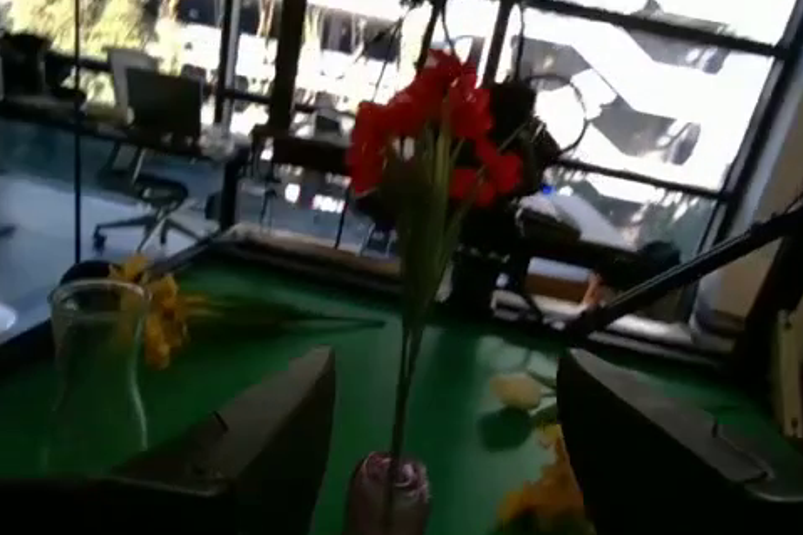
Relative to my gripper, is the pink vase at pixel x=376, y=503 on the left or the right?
left
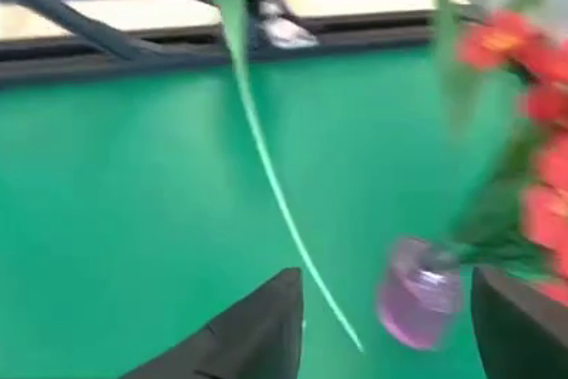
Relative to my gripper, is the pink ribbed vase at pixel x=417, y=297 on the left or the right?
right
